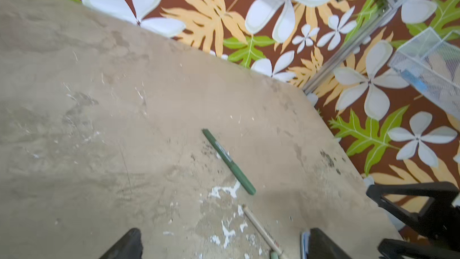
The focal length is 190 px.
1. distance from camera to the green pen near x=227, y=158?
(A) 336 mm
(B) 160 mm
(A)
2. If I wanted my jaws lined up with the green pen near x=227, y=158, how far would I slide sideways? A rough figure will do.
right: 7 mm
